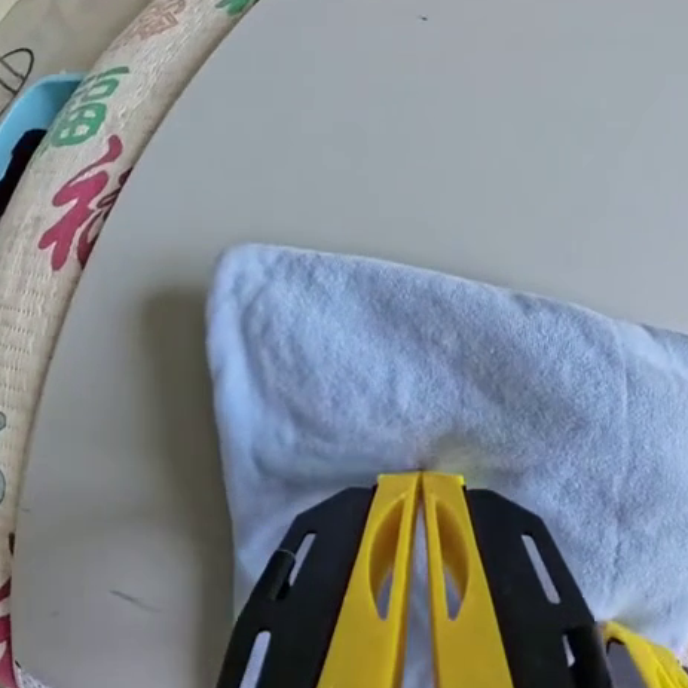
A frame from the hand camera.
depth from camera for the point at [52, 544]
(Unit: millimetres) 219 millimetres.
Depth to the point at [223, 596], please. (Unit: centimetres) 20.8 centimetres.
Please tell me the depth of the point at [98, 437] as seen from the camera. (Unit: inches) 9.0 inches.
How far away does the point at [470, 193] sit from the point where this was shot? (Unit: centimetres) 24.3 centimetres.
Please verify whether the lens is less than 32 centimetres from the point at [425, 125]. Yes.
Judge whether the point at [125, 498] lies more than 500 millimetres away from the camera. No.
